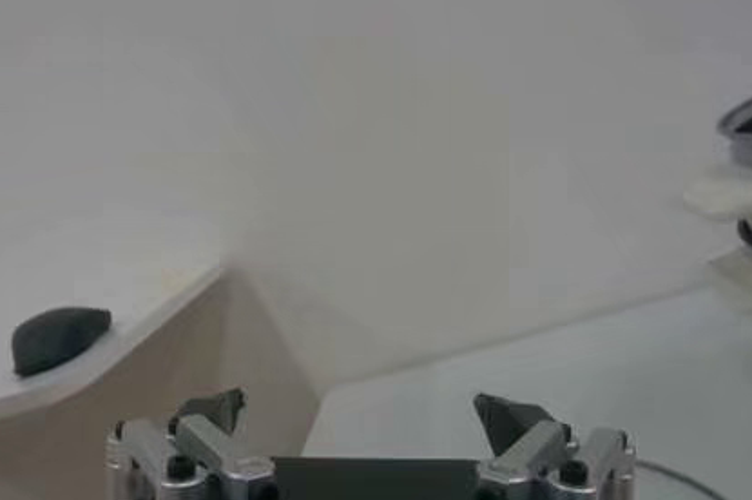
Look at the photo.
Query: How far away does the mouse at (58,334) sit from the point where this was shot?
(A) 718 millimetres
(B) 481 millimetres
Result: B
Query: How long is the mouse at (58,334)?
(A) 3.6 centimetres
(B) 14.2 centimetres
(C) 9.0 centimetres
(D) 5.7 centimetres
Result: C
